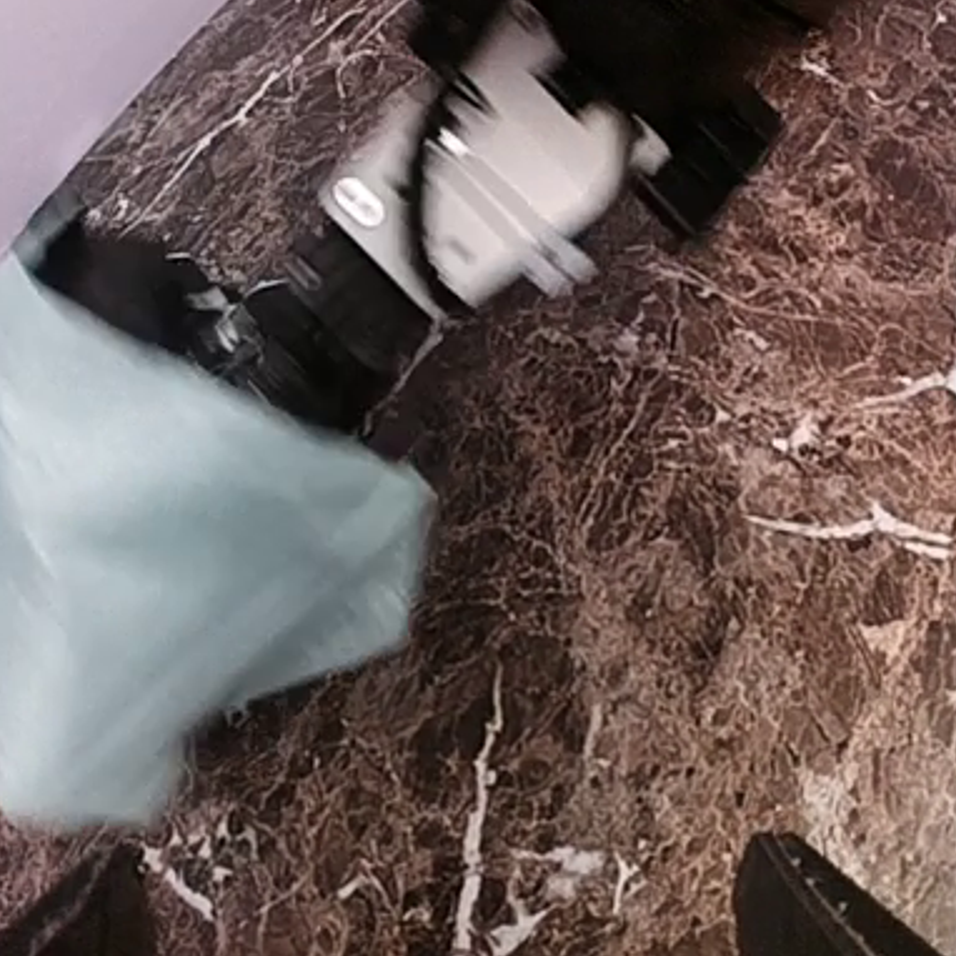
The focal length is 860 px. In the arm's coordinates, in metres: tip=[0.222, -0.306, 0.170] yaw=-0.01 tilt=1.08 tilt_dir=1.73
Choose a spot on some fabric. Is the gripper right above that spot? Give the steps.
Fabric: at (151, 554)
Spot straight below the gripper: (614, 938)
Offset right in the image ≈ -0.079 m
Offset up in the image ≈ 0.077 m
Image right, in the arm's axes = (cos(yaw), sin(yaw)) = (cos(-0.01), sin(-0.01)) = (1.000, -0.010)
Image up, in the arm's axes = (-sin(yaw), cos(yaw)) = (0.010, 1.000)
Move = offset right × image right + offset up × image up = -0.079 × (1.000, -0.010) + 0.077 × (0.010, 1.000) = (-0.078, 0.078) m
Goal = tip + move = (0.222, -0.306) + (-0.078, 0.078) = (0.144, -0.228) m
Length of the move = √((-0.078)² + 0.078²) = 0.110 m
Lined up (within 0.02 m)? 0.110 ≥ 0.02, so no
